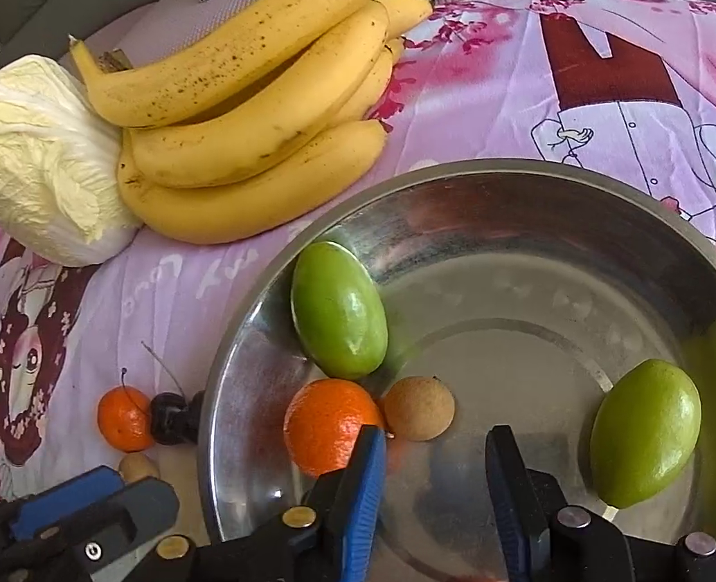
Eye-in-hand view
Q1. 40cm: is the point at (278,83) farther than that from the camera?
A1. nope

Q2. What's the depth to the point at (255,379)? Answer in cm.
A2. 18cm

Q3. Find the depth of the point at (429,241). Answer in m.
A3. 0.19m

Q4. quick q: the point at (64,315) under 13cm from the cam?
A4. nope

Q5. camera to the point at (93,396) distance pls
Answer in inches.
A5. 10in

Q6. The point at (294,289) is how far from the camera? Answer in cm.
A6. 18cm

